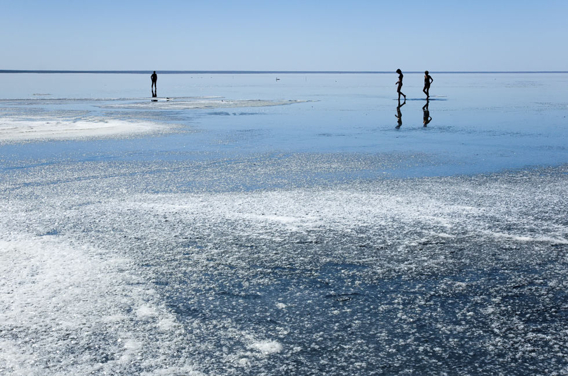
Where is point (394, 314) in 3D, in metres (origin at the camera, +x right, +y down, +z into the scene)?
(0.73, 0.83, 3.66)

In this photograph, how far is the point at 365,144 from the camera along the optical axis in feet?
40.3

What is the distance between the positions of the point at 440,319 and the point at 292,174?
210 inches

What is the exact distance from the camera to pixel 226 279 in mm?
4281

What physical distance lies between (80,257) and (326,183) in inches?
162

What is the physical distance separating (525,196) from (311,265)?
383cm

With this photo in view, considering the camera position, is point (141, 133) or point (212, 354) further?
point (141, 133)

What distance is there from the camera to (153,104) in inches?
1077

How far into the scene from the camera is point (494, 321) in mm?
3557

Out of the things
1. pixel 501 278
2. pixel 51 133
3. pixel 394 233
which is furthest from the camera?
pixel 51 133

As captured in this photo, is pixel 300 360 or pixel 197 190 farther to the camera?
pixel 197 190

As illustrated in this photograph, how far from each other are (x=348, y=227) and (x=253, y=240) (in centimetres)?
107

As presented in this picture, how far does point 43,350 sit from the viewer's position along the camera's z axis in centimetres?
318

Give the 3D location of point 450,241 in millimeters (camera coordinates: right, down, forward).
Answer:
(1574, 507, 5246)

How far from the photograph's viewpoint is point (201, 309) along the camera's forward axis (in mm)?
3740

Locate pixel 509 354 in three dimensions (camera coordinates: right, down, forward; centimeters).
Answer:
(127, 94, 313)

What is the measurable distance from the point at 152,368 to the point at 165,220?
3.13 m

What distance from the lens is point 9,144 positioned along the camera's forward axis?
12.4m

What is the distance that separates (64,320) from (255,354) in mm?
1318

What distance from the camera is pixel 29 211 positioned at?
6.41 meters

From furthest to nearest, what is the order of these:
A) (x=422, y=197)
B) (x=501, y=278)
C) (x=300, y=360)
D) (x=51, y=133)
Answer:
(x=51, y=133) > (x=422, y=197) > (x=501, y=278) > (x=300, y=360)

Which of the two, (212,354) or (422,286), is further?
(422,286)

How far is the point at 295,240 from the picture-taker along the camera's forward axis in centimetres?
525
